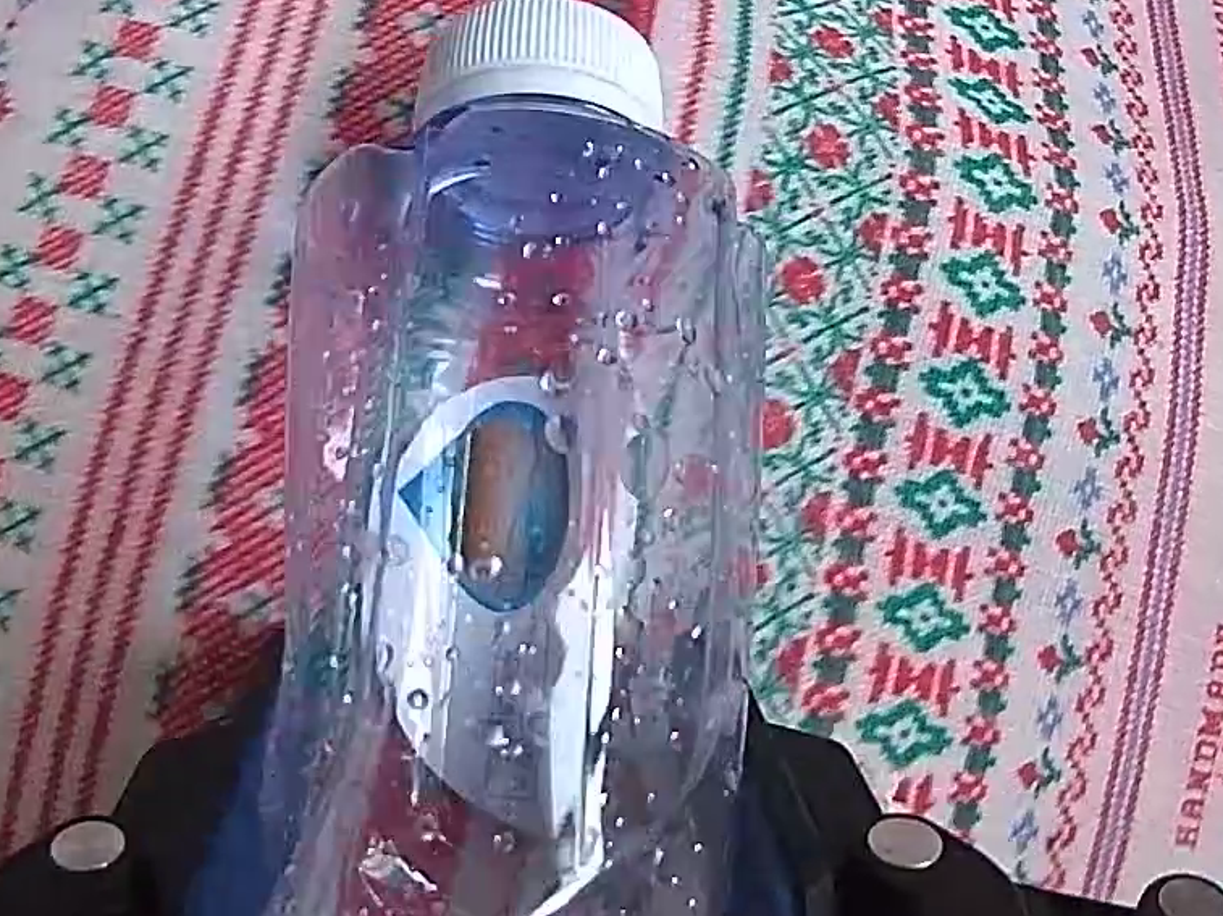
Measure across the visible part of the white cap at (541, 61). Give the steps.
Actual size ≈ 2.9 cm
Endpoints: (427, 57), (659, 67)
Size in pixels = √((659 - 427)² + (67 - 57)²) = 232 px
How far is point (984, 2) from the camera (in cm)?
15.8
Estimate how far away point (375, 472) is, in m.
0.098
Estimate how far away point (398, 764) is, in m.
0.088
